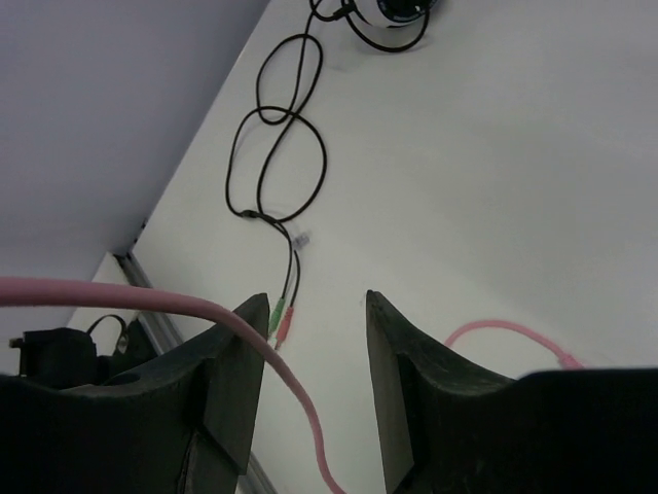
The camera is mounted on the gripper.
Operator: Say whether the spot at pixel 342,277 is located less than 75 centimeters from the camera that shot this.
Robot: yes
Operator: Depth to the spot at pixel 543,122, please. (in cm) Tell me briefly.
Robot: I'd estimate 30.2 centimeters.
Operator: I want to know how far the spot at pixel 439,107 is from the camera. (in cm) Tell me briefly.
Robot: Estimated at 36.5 centimeters.
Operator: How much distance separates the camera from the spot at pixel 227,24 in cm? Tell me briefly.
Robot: I'd estimate 65.0 centimeters.
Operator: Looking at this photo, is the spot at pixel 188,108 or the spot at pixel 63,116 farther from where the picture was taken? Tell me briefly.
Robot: The spot at pixel 188,108.
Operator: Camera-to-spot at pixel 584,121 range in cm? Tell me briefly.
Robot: Roughly 28.4 centimeters.
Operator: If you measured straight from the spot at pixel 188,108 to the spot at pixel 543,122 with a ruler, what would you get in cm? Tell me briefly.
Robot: I get 56.3 centimeters.
